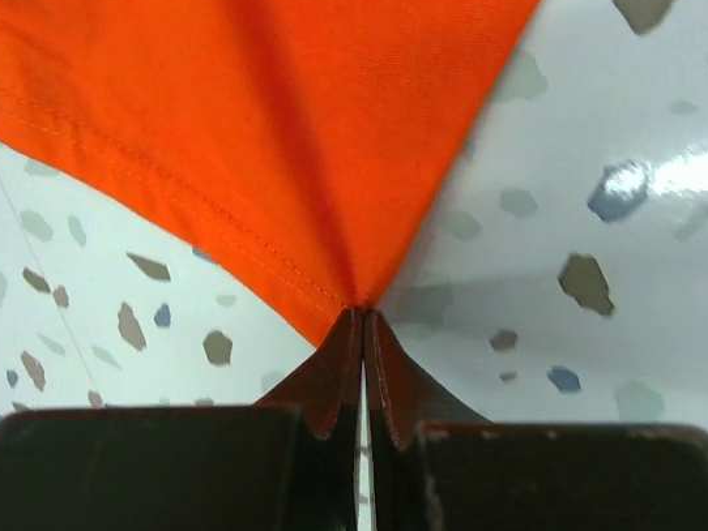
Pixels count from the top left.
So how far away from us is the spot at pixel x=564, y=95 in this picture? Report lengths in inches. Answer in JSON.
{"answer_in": 4.6}
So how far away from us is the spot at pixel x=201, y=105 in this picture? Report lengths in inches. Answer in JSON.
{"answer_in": 5.7}
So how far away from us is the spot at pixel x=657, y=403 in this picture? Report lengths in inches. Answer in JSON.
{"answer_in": 5.5}
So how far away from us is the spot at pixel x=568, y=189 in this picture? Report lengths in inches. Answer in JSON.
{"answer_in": 4.9}
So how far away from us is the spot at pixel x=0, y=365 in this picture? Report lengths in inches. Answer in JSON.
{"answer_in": 9.6}
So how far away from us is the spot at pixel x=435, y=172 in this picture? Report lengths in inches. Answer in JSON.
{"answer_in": 5.2}
